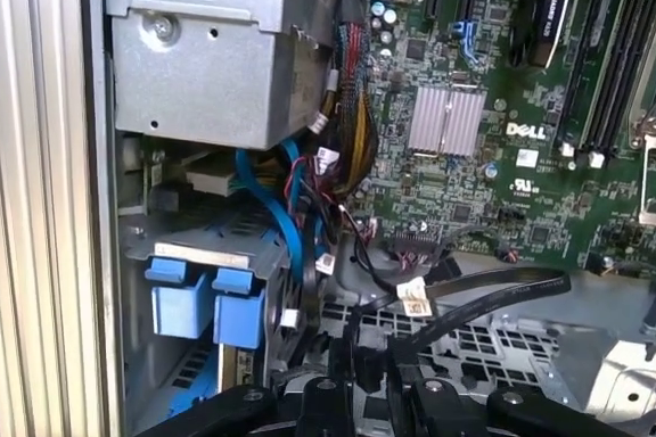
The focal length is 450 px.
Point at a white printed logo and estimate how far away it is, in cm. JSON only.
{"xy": [532, 132], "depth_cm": 29.9}
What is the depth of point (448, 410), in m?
0.10
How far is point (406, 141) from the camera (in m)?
0.31
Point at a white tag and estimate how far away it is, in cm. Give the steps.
Pixel: (410, 291)
Endpoints: (409, 281), (418, 317)
Apparent size = √((418 − 409)² + (317 − 281)²) = 37 px
Real size ≈ 1.8 cm
Depth = focal length × real size / apparent size = 450 × 1.8 / 37 = 21.9 cm
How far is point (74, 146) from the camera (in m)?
0.17
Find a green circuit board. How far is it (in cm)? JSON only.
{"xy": [577, 209], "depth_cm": 31.2}
